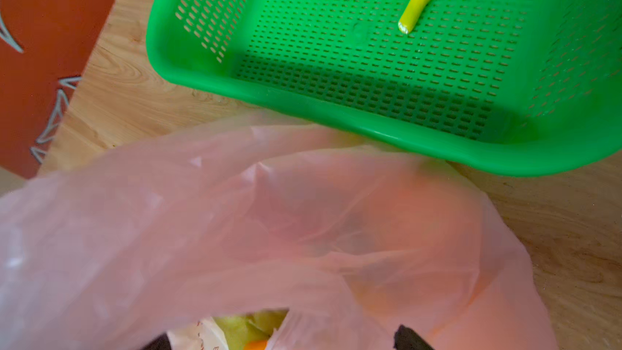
Q: Which way, right or left, should the robot turn its wrist to bring the yellow banana at (414, 10) to the middle of the picture?
A: right B: left
A: A
Q: To get the yellow banana at (414, 10) out of the picture by the shortest sideways route, do I slide it left or right?
A: right B: left
A: A
